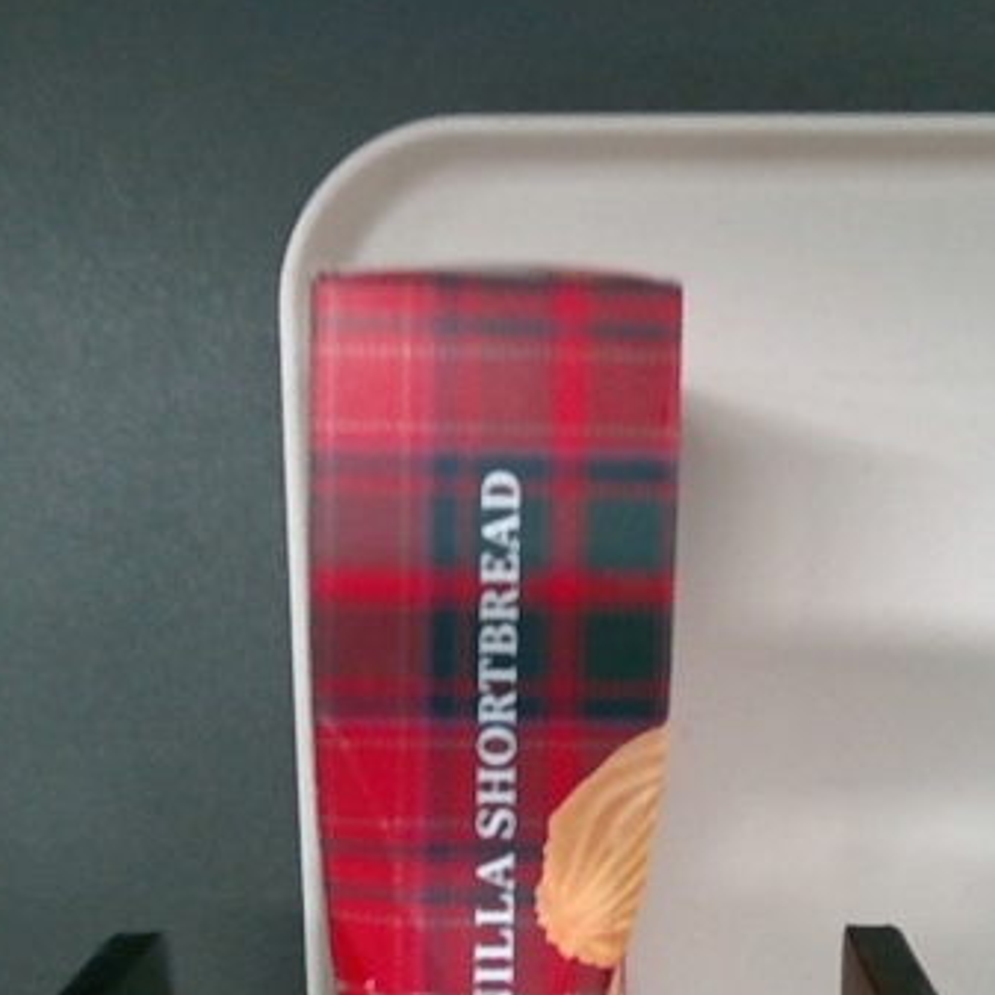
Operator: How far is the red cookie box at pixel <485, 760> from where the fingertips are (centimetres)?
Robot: 5.1 cm
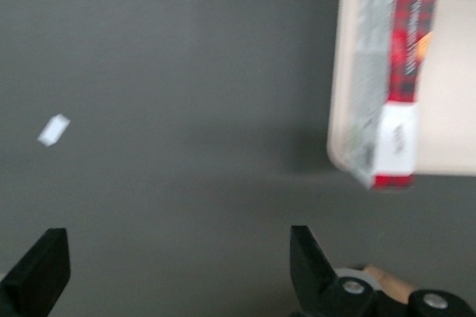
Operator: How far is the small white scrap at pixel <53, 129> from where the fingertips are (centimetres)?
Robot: 36.9 cm
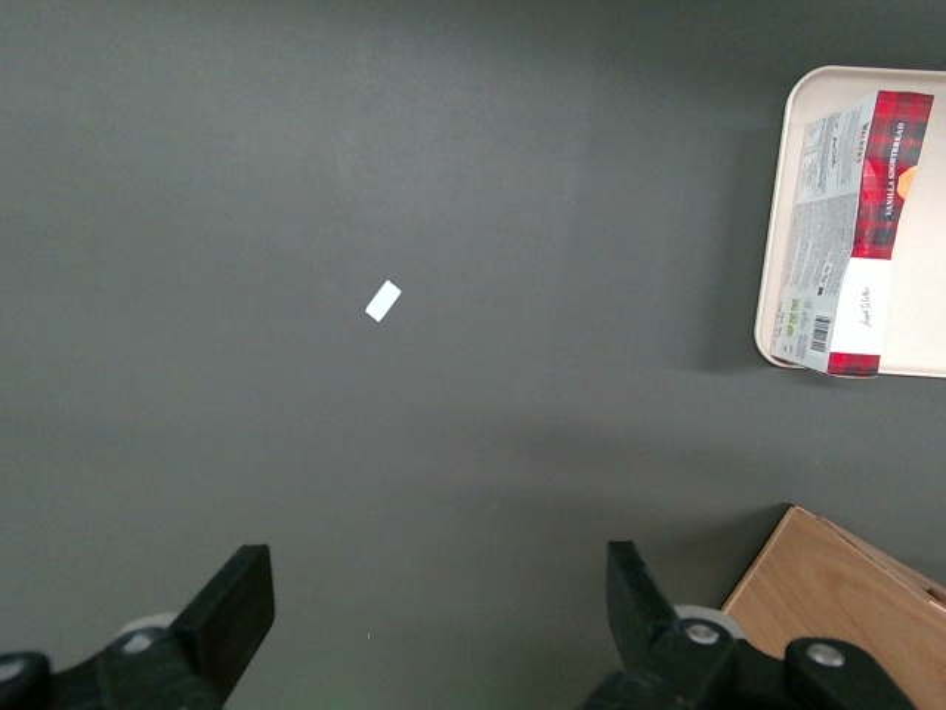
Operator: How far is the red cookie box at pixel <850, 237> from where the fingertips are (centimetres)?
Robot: 41.7 cm
